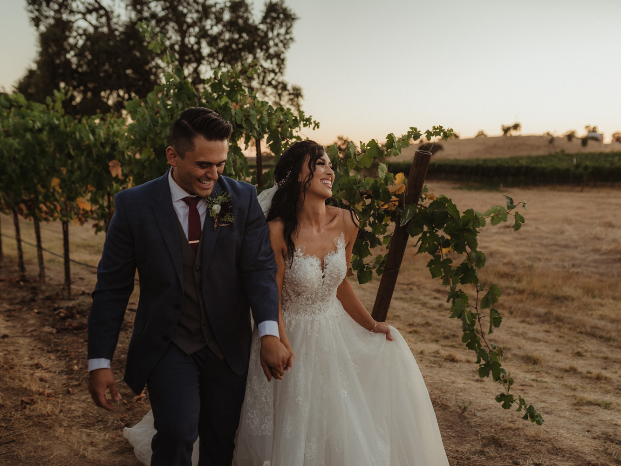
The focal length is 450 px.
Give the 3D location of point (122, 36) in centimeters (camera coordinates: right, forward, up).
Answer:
(-975, 2349, 1020)

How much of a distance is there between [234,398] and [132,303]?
5844 mm

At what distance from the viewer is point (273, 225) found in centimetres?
284

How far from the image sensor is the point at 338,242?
10.0 feet

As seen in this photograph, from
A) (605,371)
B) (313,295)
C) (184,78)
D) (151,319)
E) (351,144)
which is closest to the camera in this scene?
(151,319)

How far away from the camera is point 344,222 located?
3111mm

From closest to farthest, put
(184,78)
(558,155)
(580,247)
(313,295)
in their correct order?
(313,295), (184,78), (580,247), (558,155)

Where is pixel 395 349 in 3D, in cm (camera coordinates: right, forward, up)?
(56, 299, -78)

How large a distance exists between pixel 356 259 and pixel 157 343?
74.8 inches

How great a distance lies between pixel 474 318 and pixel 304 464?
5.17ft

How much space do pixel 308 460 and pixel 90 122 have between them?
6.44 m

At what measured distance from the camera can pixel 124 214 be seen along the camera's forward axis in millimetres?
2222

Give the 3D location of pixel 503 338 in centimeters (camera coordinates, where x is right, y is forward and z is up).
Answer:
(315, 731, -172)

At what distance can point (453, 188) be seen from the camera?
3726 cm

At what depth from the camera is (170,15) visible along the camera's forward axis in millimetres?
22979

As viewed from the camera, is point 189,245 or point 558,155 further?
point 558,155

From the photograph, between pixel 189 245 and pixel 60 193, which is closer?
pixel 189 245

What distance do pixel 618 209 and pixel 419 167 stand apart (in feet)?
83.5

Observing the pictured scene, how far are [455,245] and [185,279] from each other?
6.18ft

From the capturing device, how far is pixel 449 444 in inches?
142

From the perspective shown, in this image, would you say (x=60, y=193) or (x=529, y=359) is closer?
(x=529, y=359)

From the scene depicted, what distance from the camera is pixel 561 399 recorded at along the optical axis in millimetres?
4836

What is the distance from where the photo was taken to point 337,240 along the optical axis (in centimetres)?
305
